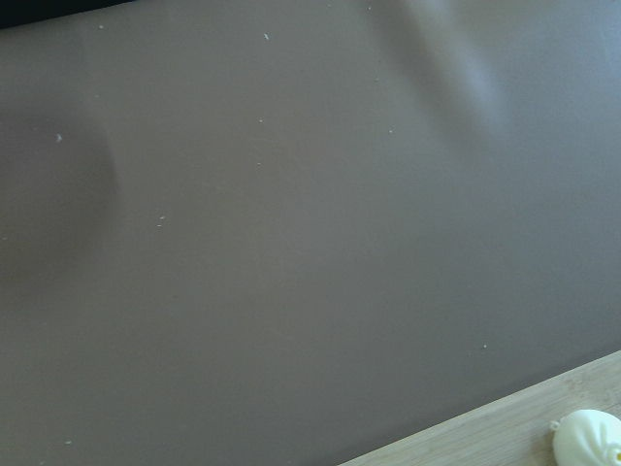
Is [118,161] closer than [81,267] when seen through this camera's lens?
No

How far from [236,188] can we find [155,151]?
0.232 feet

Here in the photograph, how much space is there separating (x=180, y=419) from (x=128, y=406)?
0.122ft

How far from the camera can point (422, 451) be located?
317 mm

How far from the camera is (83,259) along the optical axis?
0.333 meters

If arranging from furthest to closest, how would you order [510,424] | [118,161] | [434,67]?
[434,67]
[118,161]
[510,424]

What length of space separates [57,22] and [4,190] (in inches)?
6.04

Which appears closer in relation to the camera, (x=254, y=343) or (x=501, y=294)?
(x=254, y=343)

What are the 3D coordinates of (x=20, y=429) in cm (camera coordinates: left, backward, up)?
(19.4, -30.0, -13.0)

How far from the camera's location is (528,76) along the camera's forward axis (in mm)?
420

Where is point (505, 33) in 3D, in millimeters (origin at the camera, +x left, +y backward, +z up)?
(-185, -430, 193)

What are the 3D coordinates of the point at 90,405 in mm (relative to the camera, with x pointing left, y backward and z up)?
(151, -309, -116)

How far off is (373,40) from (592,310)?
0.298m

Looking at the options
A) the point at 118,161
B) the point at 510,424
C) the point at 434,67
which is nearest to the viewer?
the point at 510,424

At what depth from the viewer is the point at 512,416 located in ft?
1.080

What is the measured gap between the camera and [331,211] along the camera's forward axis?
365mm

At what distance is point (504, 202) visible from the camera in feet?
1.259

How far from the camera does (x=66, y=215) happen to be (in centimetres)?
34.0

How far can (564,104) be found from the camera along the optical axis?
416 millimetres

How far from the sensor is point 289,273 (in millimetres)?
348

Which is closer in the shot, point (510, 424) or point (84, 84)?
point (510, 424)

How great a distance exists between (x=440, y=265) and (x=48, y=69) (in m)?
0.357

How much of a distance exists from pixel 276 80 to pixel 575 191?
279 mm
